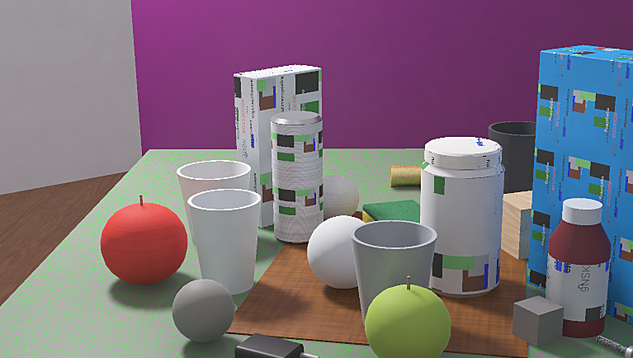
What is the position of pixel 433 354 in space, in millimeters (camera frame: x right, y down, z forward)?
(85, 128, 640)

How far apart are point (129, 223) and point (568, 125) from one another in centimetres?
39.5

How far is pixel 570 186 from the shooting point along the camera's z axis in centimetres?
75.6

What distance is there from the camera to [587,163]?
73.8 centimetres

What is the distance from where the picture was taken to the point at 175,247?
80.6 centimetres

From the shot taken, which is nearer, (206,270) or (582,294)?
(582,294)

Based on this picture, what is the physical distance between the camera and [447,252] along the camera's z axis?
0.769 m

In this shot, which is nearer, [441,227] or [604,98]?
[604,98]

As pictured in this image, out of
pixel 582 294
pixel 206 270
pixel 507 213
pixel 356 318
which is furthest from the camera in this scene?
pixel 507 213

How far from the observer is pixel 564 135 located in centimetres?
75.3

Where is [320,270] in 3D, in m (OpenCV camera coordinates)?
(0.004, 0.081, 0.783)

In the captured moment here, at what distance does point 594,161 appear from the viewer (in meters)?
0.731

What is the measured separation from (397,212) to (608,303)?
0.772 ft

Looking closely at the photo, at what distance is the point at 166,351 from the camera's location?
2.282ft

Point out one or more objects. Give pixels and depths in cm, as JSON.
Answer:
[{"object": "charger", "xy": [271, 355], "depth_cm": 65.5}, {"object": "ball", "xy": [203, 310], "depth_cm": 68.1}, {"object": "bolt", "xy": [628, 351], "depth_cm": 66.5}]

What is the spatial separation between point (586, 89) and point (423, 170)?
15.2cm

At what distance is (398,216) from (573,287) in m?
0.228

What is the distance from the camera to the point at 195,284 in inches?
27.34
